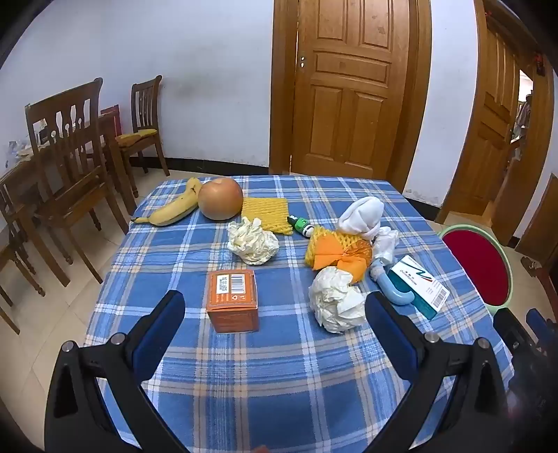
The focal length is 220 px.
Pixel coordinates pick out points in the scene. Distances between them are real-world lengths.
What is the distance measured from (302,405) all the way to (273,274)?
0.516 feet

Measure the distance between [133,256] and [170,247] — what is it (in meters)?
0.06

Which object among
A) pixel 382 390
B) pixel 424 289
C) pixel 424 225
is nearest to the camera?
pixel 382 390

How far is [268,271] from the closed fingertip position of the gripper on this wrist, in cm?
13.3

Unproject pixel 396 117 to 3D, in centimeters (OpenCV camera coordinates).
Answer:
(84.3, -79.1, 118.0)

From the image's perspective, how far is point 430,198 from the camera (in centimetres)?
124.4

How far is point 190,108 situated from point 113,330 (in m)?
1.70

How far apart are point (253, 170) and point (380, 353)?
1.56 meters

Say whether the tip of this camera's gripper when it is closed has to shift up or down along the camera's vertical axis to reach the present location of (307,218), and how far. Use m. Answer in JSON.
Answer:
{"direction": "up", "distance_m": 0.055}

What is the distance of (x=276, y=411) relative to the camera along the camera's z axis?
13.6 cm

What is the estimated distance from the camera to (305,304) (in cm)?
22.7

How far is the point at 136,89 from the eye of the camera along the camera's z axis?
127.4cm

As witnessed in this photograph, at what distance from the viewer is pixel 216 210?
1.008 feet

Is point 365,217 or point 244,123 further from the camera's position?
point 244,123

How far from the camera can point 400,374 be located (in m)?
0.06

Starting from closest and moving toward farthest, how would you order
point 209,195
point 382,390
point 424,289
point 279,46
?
1. point 382,390
2. point 424,289
3. point 209,195
4. point 279,46

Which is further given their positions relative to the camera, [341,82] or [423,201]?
[423,201]

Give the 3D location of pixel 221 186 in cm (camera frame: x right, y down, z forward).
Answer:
(-8.1, -6.6, 30.7)

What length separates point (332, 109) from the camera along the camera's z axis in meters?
1.34

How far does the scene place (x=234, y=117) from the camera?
137.0 cm

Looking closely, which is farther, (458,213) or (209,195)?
(458,213)

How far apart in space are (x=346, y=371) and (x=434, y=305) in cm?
13.5

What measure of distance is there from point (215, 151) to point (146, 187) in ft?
2.24

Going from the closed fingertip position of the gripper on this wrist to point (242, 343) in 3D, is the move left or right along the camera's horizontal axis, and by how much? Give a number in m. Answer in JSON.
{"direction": "left", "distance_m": 0.033}

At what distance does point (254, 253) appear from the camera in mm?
262

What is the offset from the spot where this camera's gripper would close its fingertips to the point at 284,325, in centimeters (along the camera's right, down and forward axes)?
(0.8, 6.3, 7.6)

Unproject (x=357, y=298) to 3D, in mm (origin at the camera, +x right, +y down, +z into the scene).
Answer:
(68, 56, 165)
